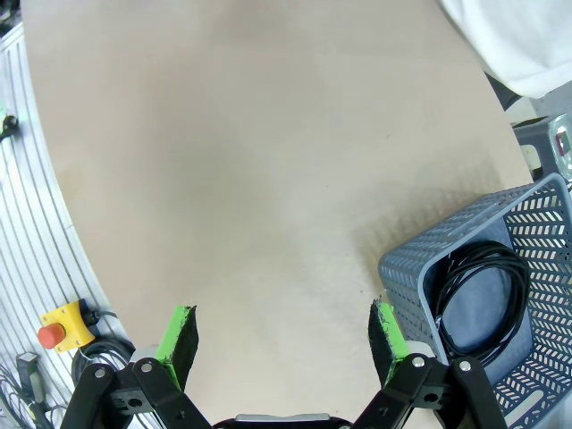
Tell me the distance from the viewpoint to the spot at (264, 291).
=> 0.358 m
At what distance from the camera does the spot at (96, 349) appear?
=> 0.457 m
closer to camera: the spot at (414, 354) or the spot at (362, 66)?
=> the spot at (414, 354)
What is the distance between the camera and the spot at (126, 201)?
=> 0.345 m
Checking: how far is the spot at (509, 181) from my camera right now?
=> 0.381 m
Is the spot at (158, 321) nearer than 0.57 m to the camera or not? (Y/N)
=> Y
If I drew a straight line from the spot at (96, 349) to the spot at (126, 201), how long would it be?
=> 0.301 m
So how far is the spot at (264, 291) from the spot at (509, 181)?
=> 0.369 m
